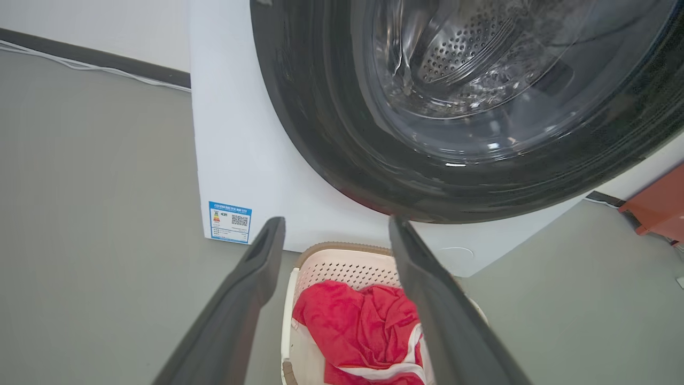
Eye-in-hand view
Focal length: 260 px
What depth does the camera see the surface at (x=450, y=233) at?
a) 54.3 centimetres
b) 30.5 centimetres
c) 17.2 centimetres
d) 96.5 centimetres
a) 54.3 centimetres

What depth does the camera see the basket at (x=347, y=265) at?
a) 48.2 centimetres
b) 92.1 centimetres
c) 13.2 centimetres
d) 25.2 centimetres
a) 48.2 centimetres

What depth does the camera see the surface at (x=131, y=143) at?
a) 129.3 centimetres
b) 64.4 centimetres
b) 64.4 centimetres

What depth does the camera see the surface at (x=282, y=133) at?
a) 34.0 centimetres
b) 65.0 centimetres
a) 34.0 centimetres

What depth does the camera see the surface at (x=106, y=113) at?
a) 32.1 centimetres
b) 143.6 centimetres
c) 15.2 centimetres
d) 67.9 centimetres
d) 67.9 centimetres

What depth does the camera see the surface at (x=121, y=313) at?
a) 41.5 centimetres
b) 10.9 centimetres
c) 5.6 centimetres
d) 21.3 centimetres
a) 41.5 centimetres

